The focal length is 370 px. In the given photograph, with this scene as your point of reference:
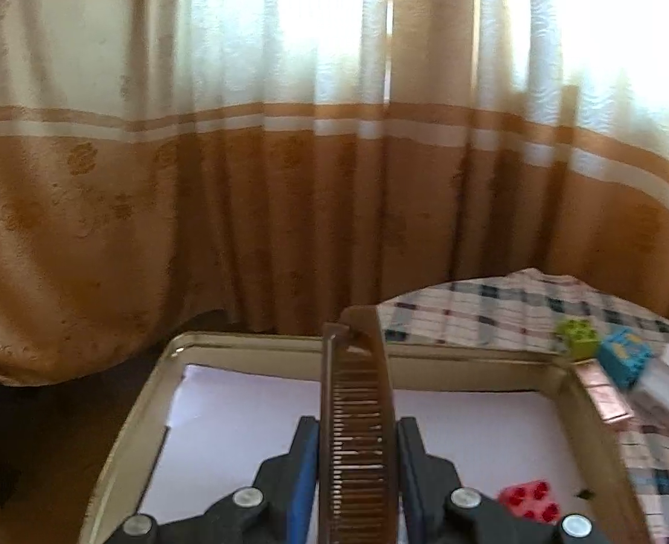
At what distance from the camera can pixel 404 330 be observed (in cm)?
32.3

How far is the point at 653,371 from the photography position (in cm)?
24.0

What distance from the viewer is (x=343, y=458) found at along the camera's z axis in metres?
0.10

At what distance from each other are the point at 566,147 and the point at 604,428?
413mm

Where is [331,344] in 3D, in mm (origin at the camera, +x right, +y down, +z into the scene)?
(-1, 26, 130)

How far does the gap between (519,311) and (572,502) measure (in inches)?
8.48

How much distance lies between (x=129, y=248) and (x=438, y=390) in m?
0.93

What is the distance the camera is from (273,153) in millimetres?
796

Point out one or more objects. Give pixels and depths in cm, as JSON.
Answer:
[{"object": "paper-lined tray", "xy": [586, 405], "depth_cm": 19.2}, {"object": "stiff brown comb", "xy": [358, 452], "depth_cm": 10.1}]

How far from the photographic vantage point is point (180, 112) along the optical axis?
0.95 metres

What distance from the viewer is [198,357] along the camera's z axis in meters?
0.25

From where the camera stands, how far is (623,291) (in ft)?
1.46

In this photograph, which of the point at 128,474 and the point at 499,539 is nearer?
the point at 499,539

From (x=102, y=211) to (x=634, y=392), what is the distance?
1063mm

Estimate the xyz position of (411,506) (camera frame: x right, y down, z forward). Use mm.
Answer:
(18, 54, 72)

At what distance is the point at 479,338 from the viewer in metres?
0.32

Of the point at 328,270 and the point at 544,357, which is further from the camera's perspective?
the point at 328,270

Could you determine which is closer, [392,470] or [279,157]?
[392,470]
